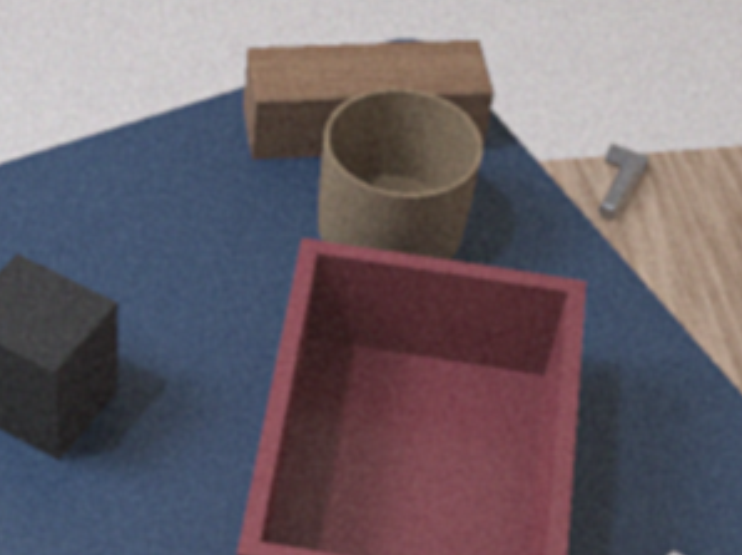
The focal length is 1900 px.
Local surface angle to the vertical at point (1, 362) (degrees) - 0°
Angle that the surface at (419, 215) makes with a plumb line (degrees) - 1°
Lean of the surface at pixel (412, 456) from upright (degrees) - 90°
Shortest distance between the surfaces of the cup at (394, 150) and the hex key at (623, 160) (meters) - 0.057 m
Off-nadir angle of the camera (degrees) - 44°
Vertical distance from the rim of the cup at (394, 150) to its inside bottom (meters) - 0.044 m
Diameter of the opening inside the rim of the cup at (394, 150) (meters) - 0.058 m
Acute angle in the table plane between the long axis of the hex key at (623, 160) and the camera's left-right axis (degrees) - 66°
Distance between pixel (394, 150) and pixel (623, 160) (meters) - 0.099 m
